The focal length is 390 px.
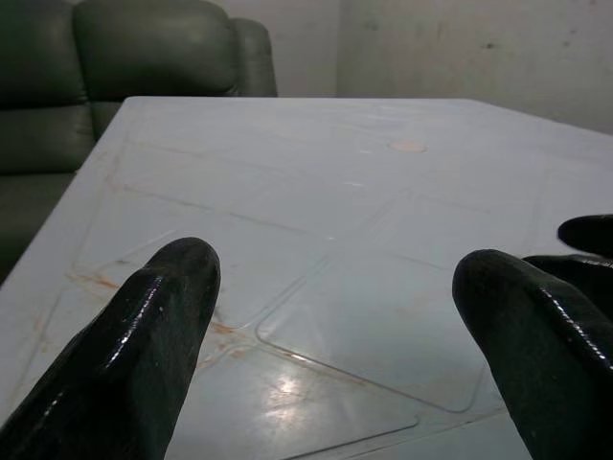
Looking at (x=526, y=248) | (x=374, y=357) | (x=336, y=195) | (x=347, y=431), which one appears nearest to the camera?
(x=347, y=431)

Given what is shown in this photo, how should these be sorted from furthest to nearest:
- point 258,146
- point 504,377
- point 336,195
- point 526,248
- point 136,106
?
point 136,106 > point 258,146 > point 336,195 > point 526,248 > point 504,377

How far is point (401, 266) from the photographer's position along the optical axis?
27.1 cm

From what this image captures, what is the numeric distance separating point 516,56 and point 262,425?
3.394ft

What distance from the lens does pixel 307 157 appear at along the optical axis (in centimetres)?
48.0

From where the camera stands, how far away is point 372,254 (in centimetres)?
28.4

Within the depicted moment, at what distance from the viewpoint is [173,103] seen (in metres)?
0.748

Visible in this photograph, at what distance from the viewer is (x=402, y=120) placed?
71.2cm

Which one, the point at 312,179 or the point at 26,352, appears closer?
the point at 26,352

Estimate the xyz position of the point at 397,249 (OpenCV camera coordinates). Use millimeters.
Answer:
(66, 17, 291)

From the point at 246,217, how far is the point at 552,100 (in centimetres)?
85.3

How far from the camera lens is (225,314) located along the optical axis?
22.4cm

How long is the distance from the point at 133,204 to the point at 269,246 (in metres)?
0.144

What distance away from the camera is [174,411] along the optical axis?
2.97 inches

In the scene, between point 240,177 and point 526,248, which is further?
point 240,177

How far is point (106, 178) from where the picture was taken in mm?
398

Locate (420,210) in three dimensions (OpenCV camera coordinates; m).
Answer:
(0.102, -0.016, 0.354)

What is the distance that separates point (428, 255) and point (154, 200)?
24.5 centimetres

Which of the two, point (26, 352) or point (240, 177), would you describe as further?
point (240, 177)

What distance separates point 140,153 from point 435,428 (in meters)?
0.437

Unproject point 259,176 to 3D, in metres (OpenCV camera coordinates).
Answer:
(-0.053, -0.054, 0.414)

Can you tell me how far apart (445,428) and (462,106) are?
2.613 feet

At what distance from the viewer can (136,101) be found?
74.7cm
